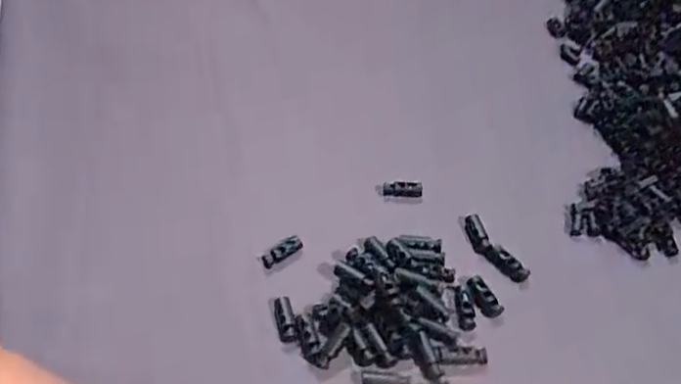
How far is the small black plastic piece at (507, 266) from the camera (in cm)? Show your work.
Endpoints: (489, 248), (526, 279)
Actual size ≈ 2.8 cm
Size in the image = √((526 − 489)² + (279 − 248)²) = 48 px
Focal length ≈ 620 px
Distance from the camera = focal length × actual size ÷ size in the image = 620 × 2.8 ÷ 48 = 36.2 cm
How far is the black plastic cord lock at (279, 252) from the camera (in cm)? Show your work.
Endpoints: (262, 263), (300, 239)
Actual size ≈ 2.6 cm
Size in the image = √((300 − 262)² + (263 − 239)²) = 45 px
Distance from the camera = focal length × actual size ÷ size in the image = 620 × 2.6 ÷ 45 = 35.8 cm
